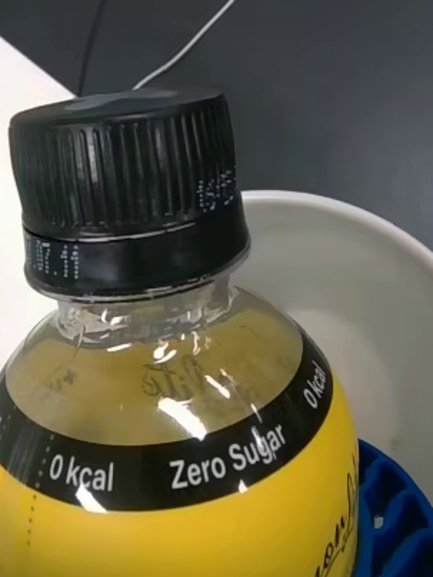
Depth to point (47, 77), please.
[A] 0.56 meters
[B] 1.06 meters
A
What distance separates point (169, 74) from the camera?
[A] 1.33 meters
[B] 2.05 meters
A
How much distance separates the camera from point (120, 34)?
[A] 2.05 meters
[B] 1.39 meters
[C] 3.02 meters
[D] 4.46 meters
B
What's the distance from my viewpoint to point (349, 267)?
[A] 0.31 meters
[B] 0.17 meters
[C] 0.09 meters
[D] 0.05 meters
A
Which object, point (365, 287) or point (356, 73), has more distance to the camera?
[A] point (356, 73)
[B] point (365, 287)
A
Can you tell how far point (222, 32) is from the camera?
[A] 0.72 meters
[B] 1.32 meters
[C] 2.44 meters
B
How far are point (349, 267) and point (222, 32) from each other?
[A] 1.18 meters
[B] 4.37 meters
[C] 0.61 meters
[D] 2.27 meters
A
